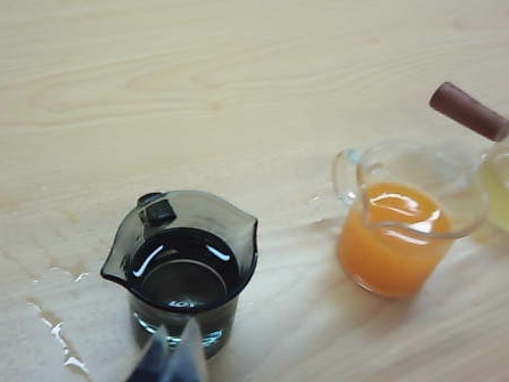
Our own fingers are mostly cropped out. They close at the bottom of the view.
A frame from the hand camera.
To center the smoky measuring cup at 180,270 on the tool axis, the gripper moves 0.009 m left and 0.081 m down.
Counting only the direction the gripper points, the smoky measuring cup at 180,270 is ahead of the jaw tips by 0.117 m.
